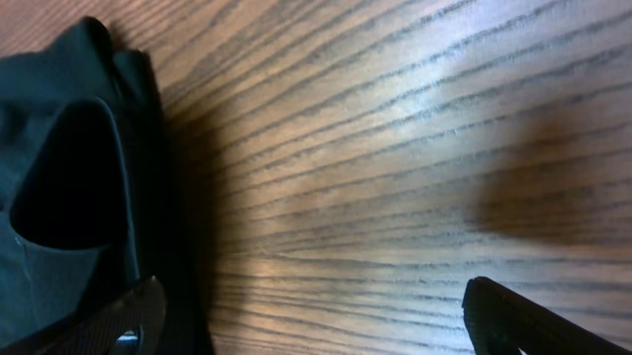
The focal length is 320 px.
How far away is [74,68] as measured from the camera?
0.17m

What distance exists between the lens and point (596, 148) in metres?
0.10

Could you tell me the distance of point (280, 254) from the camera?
0.526 ft

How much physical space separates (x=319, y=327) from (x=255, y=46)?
137mm

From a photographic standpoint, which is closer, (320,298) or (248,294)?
(320,298)

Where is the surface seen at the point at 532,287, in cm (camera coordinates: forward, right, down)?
(11.2, 7.6, 3.8)

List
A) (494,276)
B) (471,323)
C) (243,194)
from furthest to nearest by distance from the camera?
(243,194) > (494,276) > (471,323)

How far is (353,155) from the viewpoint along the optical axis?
132mm

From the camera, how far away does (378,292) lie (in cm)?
14.0

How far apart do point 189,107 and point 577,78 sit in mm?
161

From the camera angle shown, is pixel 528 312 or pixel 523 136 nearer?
pixel 528 312

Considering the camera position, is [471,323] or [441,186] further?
[441,186]

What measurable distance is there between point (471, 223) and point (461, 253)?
0.01m

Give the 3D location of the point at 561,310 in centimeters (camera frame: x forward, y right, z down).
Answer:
(10.9, 8.4, 4.6)

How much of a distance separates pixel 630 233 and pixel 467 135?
55 mm

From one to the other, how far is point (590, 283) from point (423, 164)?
6.5 cm

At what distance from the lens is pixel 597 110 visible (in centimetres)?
9.4

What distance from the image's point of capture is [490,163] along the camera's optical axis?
0.11 m

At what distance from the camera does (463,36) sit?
105mm

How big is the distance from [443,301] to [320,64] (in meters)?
0.11

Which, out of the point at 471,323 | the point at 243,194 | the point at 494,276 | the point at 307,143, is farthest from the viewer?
the point at 243,194

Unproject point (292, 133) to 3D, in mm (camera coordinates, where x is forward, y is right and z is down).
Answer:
(142, -11, -20)

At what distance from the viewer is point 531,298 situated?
0.370 feet
